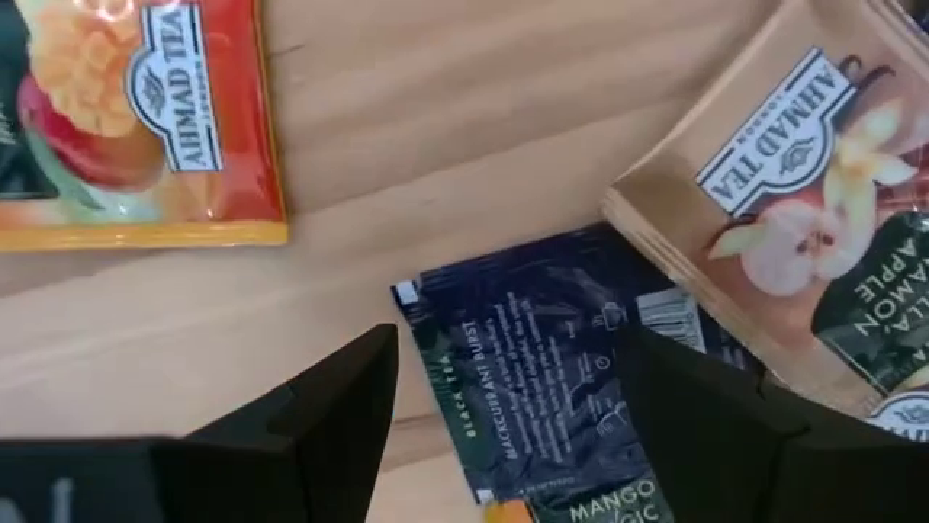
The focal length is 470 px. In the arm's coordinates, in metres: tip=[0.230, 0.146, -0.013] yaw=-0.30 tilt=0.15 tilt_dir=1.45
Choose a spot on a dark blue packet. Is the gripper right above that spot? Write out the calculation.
Dark blue packet: at (558, 378)
Going straight down, the gripper lands at: (511, 347)
Offset right in the picture ≈ 0.010 m
Offset up in the picture ≈ -0.006 m
Picture right, in the arm's axes = (cos(yaw), sin(yaw)) = (cos(-0.30), sin(-0.30)) = (0.955, -0.296)
Picture up, in the arm's axes = (-sin(yaw), cos(yaw)) = (0.296, 0.955)
Move = offset right × picture right + offset up × picture up = 0.010 × (0.955, -0.296) + (-0.006) × (0.296, 0.955) = (0.008, -0.009) m
Goal = tip + move = (0.230, 0.146) + (0.008, -0.009) = (0.238, 0.137) m
Distance to move = √(0.008² + (-0.009)²) = 0.012 m
Lined up (within 0.02 m)? 0.012 < 0.02, so yes
